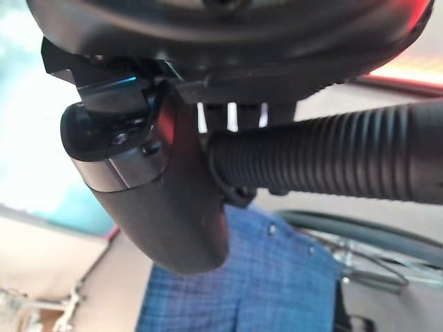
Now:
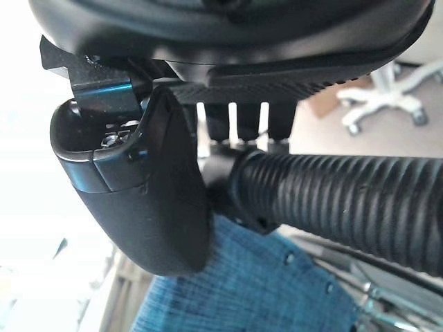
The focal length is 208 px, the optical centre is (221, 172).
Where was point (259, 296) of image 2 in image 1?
[249, 267]
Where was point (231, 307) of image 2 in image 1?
[225, 281]
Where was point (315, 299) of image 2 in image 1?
[300, 262]
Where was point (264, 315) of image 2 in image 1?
[255, 283]
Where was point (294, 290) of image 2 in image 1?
[280, 256]
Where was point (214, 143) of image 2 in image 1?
hidden
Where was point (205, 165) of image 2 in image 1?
hidden
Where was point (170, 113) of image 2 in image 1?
on the gripper
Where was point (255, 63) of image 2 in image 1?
on the gripper
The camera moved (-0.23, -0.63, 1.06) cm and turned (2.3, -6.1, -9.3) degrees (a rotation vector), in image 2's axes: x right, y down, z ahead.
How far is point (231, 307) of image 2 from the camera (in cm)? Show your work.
In image 1: (225, 281)
Lens distortion: small
Corrected for the turn = (225, 281) rotated by (-2.3, 6.1, 9.3) degrees = (229, 293)
Disparity in y = 293 − 307 = -14 px
Pixels from centre = 293 − 172 = 121 px
Depth = (focal length × move down − pixels from centre × move ahead) / disparity = (208 × (-0.63) − 121 × 1.06) / (-14) = (-131.04 − 128.26) / (-14) = -259.3 / (-14) = 18.5 cm
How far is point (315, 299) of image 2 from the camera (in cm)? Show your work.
In image 1: (300, 262)
Lens distortion: small
Corrected for the turn = (300, 262) rotated by (-2.3, 6.1, 9.3) degrees = (311, 291)
Disparity in y = 291 − 299 = -8 px, too small to triangulate
Estimated depth ≈ 28.9 cm
